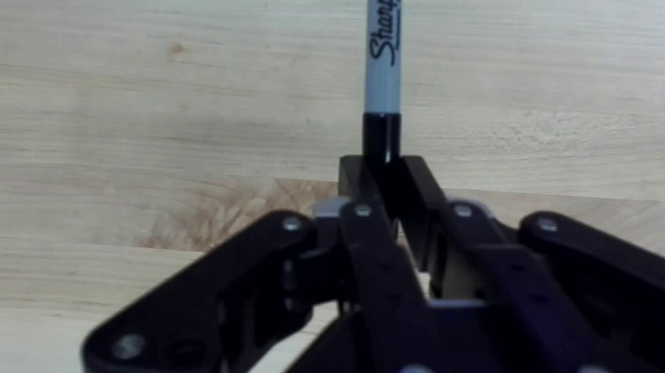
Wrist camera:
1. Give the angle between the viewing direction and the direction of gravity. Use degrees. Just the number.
8
